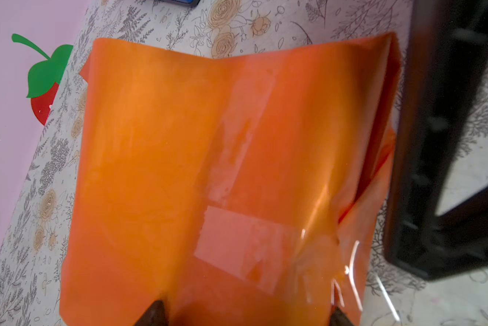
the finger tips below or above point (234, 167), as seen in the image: below
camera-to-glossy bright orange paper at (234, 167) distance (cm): 9
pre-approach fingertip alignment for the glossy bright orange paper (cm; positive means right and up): [0, 5]
